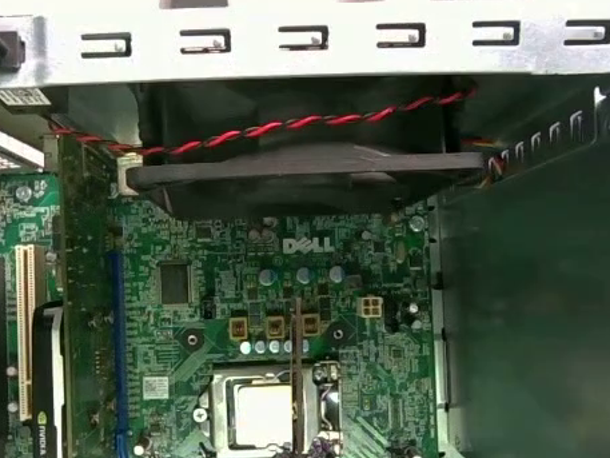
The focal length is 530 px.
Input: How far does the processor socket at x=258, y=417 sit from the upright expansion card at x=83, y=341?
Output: About 9.8 cm
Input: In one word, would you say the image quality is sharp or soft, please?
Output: Soft
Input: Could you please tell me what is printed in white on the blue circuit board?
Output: The board is green; it says DELL.
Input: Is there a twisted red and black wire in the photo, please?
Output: Yes, a twisted red and black wire runs across the upper part.
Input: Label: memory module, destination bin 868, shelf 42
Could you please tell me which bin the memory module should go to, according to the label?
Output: Bin 868
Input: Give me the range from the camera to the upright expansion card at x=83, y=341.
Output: About 20.7 cm
